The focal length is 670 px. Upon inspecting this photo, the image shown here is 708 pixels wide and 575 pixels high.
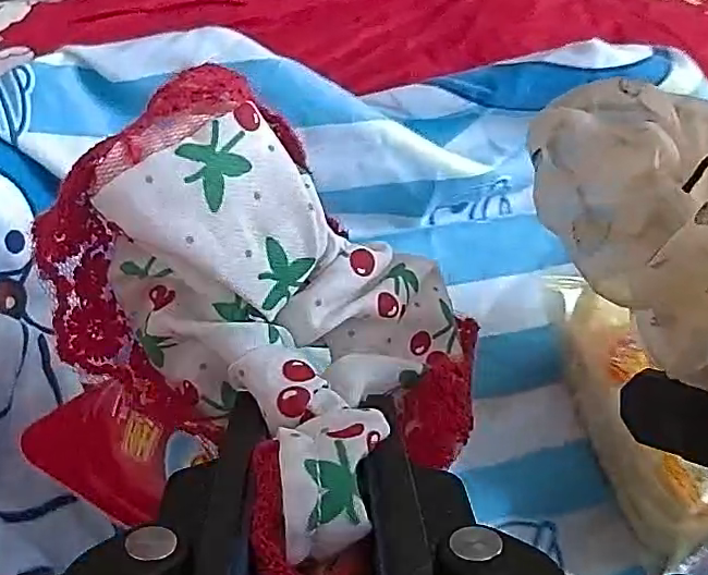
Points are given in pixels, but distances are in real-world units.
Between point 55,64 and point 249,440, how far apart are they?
14.2cm

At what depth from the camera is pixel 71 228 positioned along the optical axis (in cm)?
10.9

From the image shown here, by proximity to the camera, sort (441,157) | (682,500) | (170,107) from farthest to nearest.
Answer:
(441,157), (682,500), (170,107)

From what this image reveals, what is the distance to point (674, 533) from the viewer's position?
0.16 metres

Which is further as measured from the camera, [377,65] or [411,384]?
[377,65]

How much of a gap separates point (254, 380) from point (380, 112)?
0.13 m

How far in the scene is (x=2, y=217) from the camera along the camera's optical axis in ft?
0.57

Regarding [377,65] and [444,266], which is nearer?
[444,266]

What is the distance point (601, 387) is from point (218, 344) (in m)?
0.12

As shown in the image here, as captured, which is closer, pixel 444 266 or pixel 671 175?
pixel 671 175

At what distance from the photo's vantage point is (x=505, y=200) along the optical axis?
24.6 centimetres

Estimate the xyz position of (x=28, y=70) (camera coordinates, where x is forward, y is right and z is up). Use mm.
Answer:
(177, -97, 64)

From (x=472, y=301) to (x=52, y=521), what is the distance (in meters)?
0.15

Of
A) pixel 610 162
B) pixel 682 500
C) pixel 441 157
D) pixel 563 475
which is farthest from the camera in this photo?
pixel 441 157

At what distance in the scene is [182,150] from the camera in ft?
0.34

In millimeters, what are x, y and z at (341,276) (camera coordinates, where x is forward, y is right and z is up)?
(122, -2, 2)

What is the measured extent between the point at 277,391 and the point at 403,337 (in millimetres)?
31

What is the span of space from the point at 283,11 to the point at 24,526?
0.27 m

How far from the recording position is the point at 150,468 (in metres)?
0.14

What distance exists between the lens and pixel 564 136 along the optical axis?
0.472 ft

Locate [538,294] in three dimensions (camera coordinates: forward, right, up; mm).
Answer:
(229, 64, -3)

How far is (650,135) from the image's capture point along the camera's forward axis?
0.439 feet

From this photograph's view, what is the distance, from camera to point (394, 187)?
0.723ft
